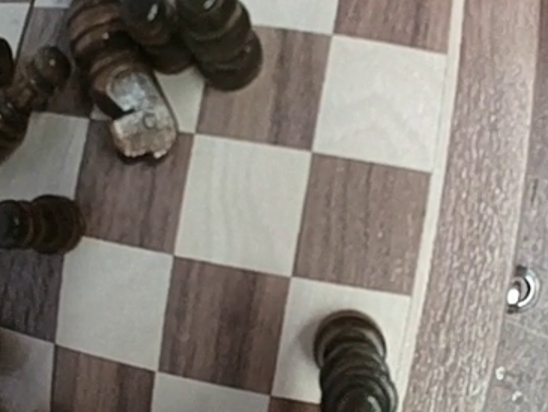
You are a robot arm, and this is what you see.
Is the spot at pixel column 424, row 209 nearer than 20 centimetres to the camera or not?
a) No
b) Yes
b
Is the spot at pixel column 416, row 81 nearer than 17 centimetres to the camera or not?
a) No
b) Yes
b
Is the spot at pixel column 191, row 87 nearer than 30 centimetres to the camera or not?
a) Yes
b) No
a
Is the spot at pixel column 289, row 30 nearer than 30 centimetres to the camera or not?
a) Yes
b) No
a
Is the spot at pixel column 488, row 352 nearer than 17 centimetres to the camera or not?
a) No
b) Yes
b
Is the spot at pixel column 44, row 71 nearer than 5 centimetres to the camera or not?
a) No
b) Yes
a
